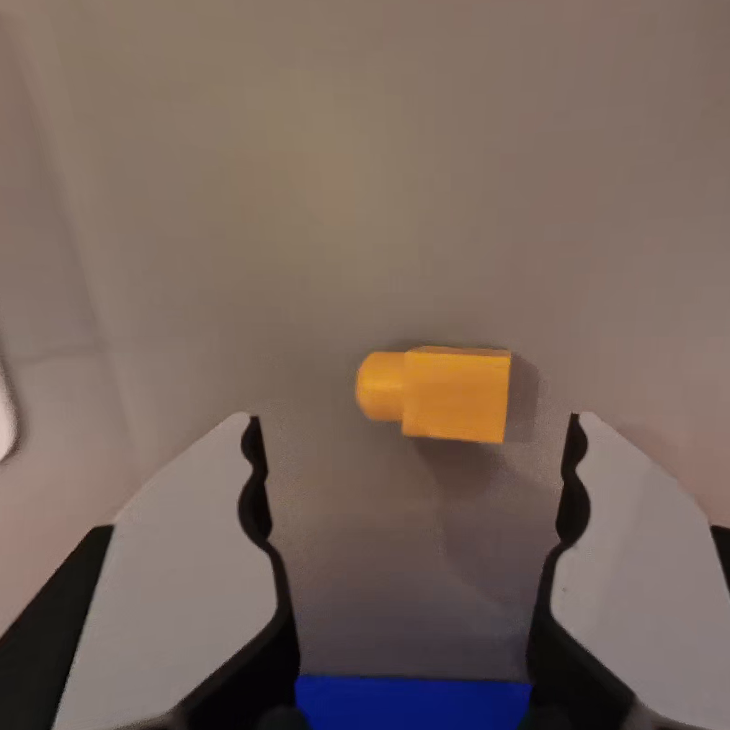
The distance of the block seen at 440,394 from the point at 505,293 is about 52 mm.
Along the camera's viewing axis, the point at 476,598 is 218 mm out.
The block seen at 440,394 is at a depth of 182 mm.
